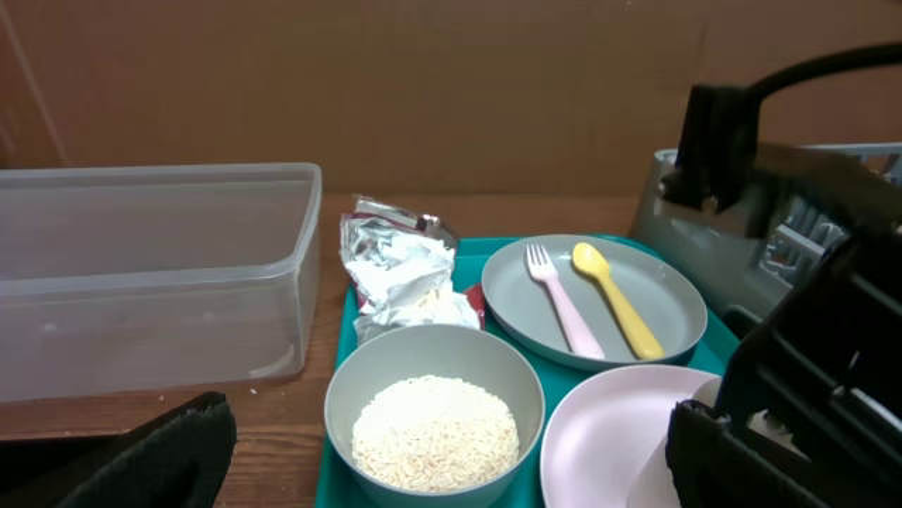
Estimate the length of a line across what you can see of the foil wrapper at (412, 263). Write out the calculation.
Physical size ≈ 8.6 cm
Edge pixels: (351, 275), (454, 255)
Size in pixels = √((454 - 351)² + (275 - 255)²) = 105 px
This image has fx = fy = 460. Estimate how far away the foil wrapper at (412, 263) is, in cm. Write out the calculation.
Depth = focal length × physical size / size in pixels = 460 × 8.6 / 105 = 37.7 cm
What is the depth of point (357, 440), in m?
0.261
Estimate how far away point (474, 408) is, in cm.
28.3
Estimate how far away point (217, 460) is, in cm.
8.9
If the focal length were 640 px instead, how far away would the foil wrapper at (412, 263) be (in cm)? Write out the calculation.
Depth = focal length × physical size / size in pixels = 640 × 8.6 / 105 = 52.4 cm
